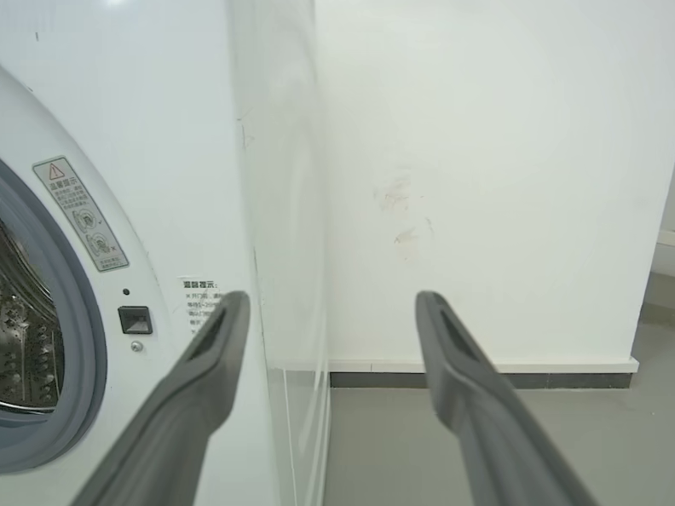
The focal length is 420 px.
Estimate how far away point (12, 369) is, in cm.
64.2
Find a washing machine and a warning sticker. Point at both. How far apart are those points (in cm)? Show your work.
Washing machine: pixel (50, 129), depth ~ 26.2 cm
Warning sticker: pixel (58, 176), depth ~ 27.6 cm
Gap in the image plane ~ 2.7 cm
Depth gap = 27.6 - 26.2 = 1.4 cm
Total distance = sqrt(gap in the image plane**2 + depth gap**2) = sqrt(2.7**2 + 1.4**2) = 3.0 cm
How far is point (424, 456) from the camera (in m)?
0.818
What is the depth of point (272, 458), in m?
0.330
